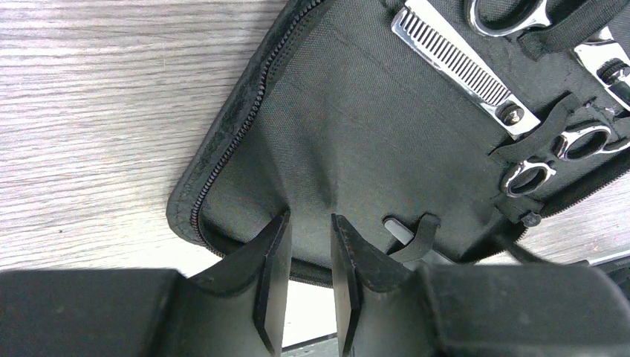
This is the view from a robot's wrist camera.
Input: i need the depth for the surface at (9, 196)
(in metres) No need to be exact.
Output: Measured from the camera, the surface at (9, 196) is 0.11 metres away.
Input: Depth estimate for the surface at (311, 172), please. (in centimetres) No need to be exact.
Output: The range from the camera to the surface at (311, 172) is 14 centimetres.
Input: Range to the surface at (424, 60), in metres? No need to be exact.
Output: From where the picture was taken, the surface at (424, 60) is about 0.12 metres away.
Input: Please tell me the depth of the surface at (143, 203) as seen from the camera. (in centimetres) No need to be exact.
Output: The z-distance from the camera to the surface at (143, 203) is 13 centimetres.
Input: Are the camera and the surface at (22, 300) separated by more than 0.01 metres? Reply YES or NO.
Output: YES
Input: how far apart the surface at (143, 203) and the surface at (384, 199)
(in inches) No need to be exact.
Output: Measured in 3D, the distance from the surface at (143, 203) to the surface at (384, 199) is 4 inches.
